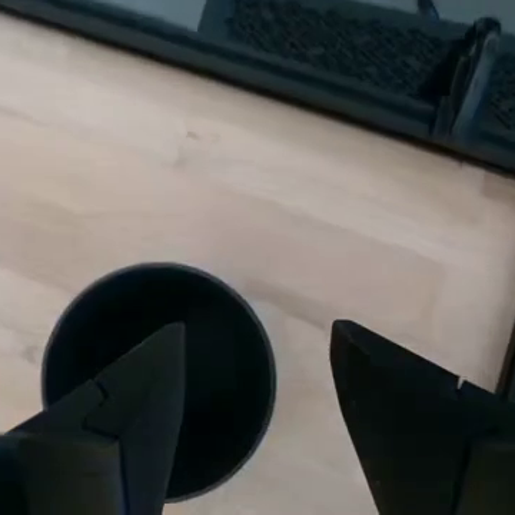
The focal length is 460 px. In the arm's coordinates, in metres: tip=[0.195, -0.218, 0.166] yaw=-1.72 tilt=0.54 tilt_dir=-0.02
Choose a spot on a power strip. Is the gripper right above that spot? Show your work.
Power strip: at (354, 35)
Spot straight below the gripper: (252, 338)
Error right in the picture ≈ 0.066 m
Error up in the picture ≈ 0.189 m
Picture right, in the arm's axes = (cos(yaw), sin(yaw)) = (cos(-1.72), sin(-1.72)) = (-0.149, -0.989)
Picture up, in the arm's axes = (-sin(yaw), cos(yaw)) = (0.989, -0.149)
Move = error right × picture right + error up × picture up = 0.066 × (-0.149, -0.989) + 0.189 × (0.989, -0.149) = (0.177, -0.093) m
Target = tip + move = (0.195, -0.218) + (0.177, -0.093) = (0.372, -0.311) m
Length of the move = √(0.177² + (-0.093)²) = 0.200 m
Lined up (within 0.02 m)? 0.200 ≥ 0.02, so no
